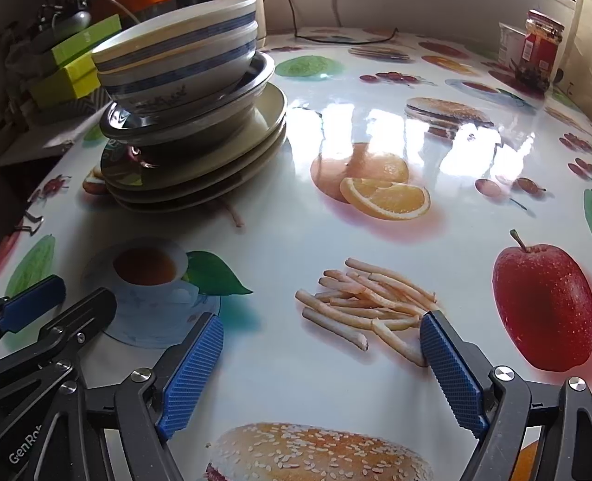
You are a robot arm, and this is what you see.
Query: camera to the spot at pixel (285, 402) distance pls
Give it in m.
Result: about 0.102 meters
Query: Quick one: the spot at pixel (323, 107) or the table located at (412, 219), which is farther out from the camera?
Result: the spot at pixel (323, 107)
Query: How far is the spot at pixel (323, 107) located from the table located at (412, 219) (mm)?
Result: about 145 millimeters
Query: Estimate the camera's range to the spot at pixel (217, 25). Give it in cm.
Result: about 11.1 centimeters
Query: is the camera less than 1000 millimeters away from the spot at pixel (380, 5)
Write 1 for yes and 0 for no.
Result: 1
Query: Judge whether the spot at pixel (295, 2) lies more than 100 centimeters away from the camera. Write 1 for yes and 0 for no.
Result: 0
